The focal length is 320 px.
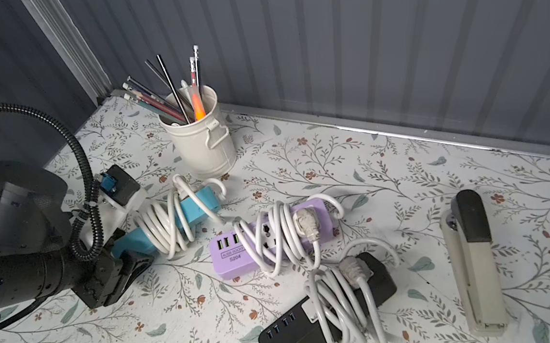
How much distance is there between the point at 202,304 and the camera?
0.420 m

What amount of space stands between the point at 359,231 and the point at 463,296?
143 mm

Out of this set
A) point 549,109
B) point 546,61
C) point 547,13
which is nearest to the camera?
point 547,13

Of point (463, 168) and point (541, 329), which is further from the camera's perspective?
point (463, 168)

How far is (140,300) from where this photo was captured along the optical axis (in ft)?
1.449

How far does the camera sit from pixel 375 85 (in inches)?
21.32

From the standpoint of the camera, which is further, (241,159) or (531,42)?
(241,159)

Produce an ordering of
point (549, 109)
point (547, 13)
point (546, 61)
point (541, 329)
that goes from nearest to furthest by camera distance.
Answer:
point (541, 329)
point (547, 13)
point (546, 61)
point (549, 109)

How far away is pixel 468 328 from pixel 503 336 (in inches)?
1.31

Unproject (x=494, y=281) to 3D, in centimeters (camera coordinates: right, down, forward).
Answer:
(23.0, 10.9, 32.9)

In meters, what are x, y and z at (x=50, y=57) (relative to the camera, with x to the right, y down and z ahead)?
(-0.488, -0.227, 0.738)

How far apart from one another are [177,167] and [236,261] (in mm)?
263

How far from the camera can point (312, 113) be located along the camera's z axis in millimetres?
638

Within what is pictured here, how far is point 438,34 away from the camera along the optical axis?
17.76 inches

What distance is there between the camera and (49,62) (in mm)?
736

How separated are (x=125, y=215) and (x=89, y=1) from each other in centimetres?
50.2

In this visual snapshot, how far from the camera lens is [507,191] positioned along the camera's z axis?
43.9 cm

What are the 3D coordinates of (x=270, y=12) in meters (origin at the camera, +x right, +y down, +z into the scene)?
(-0.008, -0.225, 0.530)

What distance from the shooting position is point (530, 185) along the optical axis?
1.434 ft

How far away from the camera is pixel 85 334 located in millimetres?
425

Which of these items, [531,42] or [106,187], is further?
[531,42]

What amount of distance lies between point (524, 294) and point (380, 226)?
0.174m

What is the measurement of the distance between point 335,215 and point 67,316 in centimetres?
40.3
